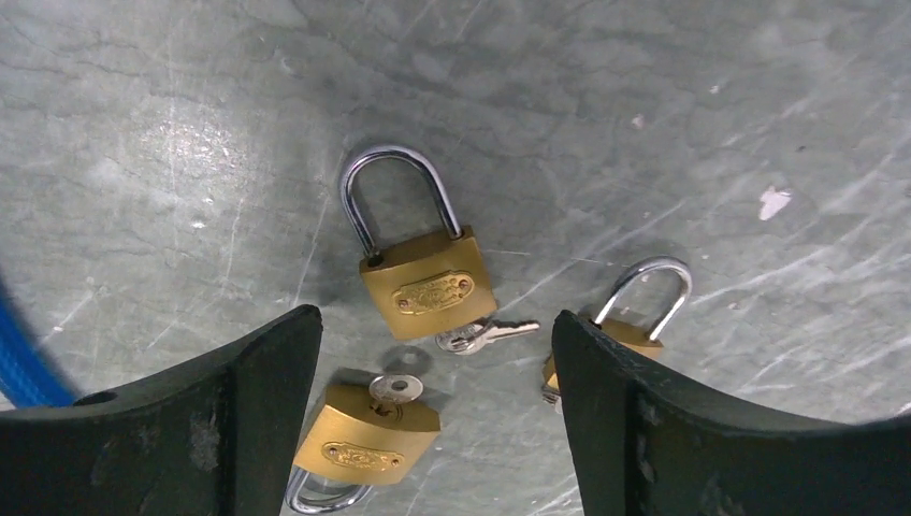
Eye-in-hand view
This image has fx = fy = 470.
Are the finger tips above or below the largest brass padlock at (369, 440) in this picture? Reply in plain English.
In the picture, the finger tips are above the largest brass padlock at (369, 440).

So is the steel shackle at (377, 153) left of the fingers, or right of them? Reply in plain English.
left

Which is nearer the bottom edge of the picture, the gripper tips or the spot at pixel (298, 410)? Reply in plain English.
The spot at pixel (298, 410) is nearer the bottom of the picture than the gripper tips.

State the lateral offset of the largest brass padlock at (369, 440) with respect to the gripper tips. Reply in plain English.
That's 2.6 centimetres left.

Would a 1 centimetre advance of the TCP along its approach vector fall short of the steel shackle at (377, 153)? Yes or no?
Yes

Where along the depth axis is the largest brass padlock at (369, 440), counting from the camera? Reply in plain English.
That's 17.6 centimetres.

